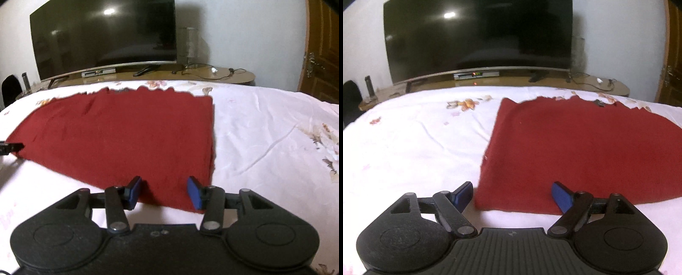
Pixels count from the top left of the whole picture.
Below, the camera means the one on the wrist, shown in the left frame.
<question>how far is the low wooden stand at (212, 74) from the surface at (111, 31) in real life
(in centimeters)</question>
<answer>63.5 centimeters.</answer>
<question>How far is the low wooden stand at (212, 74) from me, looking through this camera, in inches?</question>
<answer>30.9 inches.</answer>
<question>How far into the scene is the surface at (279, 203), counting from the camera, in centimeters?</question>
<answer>12.4 centimeters.</answer>
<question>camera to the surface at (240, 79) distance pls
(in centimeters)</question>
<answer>74.7 centimeters.</answer>
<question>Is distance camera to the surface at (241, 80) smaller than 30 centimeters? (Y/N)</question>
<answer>N.</answer>
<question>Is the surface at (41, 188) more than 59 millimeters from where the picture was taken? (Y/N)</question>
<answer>Y.</answer>
